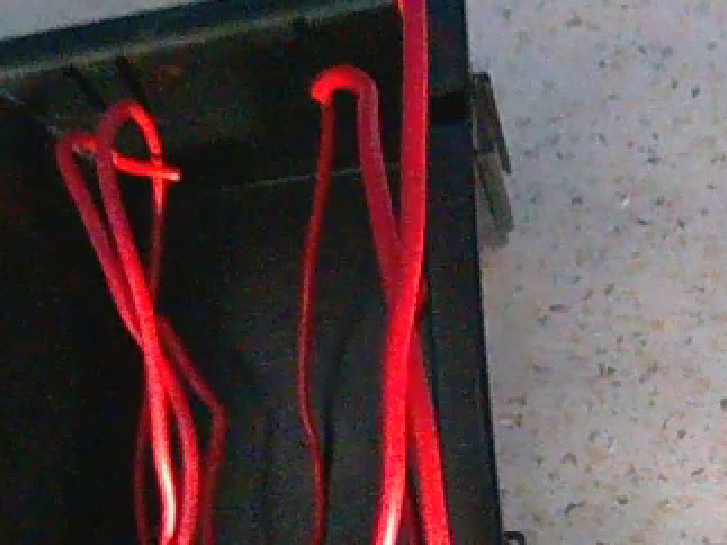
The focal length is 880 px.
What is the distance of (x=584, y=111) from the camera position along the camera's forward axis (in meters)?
0.25

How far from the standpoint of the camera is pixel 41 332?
21.1 cm

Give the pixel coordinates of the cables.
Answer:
(399, 372)

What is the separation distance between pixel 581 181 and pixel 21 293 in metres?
0.15

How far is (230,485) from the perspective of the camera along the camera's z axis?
241mm

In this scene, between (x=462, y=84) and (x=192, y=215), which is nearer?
(x=462, y=84)

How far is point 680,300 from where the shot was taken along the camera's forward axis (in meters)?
0.23

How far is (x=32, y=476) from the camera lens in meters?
0.20

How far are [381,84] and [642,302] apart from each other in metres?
0.09

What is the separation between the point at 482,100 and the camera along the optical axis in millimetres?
184

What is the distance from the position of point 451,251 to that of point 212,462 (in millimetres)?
109

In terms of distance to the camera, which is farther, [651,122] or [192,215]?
[192,215]

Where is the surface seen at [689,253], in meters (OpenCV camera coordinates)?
(0.085, -0.005, 0.233)

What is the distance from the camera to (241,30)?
0.19 m

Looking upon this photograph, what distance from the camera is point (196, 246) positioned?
0.26 meters

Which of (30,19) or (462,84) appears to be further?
(30,19)

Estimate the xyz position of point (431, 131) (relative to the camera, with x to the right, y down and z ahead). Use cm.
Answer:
(1.3, -2.7, 17.4)

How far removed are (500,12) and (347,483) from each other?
143mm
